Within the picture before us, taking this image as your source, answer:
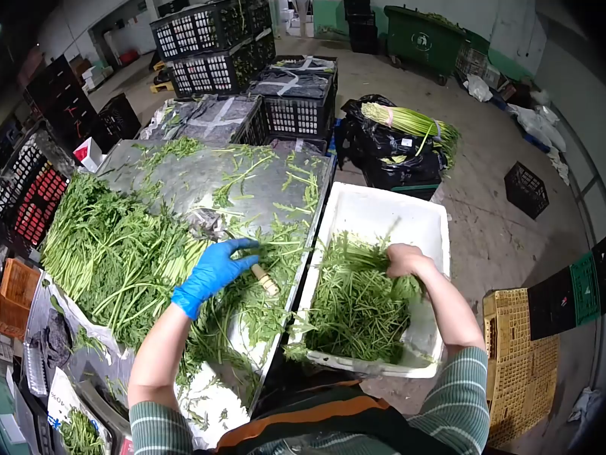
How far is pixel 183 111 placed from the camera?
1080 millimetres

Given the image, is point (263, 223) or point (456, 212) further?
point (456, 212)

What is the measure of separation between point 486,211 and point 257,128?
77.62 inches

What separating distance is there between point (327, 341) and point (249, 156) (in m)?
0.705

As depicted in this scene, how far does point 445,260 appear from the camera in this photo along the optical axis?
66.0 cm

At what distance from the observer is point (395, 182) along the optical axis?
47.96 inches

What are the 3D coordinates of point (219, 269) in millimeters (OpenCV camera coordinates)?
(-123, 62, 324)

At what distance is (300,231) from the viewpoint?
607 mm

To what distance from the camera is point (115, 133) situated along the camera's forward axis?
6.500 ft

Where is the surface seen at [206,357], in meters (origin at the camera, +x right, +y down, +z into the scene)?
(-0.220, 0.303, 0.446)

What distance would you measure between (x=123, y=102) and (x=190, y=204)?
253.0 centimetres

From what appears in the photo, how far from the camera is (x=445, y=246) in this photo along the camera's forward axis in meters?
0.684

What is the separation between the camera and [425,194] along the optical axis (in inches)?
53.27

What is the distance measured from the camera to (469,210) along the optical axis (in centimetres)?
158.0

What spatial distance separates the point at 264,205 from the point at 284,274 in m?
0.214

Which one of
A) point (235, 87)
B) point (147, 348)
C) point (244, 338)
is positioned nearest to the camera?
point (147, 348)

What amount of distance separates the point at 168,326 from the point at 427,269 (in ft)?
1.385

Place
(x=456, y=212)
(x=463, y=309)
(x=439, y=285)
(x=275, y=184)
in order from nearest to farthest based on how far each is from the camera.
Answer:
(x=463, y=309) → (x=439, y=285) → (x=275, y=184) → (x=456, y=212)

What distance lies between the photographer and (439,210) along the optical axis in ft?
2.460

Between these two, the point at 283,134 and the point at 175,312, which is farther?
the point at 283,134

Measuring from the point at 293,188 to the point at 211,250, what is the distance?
385 mm

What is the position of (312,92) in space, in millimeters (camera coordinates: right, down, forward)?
(61, -733, 1115)

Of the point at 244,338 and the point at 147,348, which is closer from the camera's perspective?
the point at 147,348
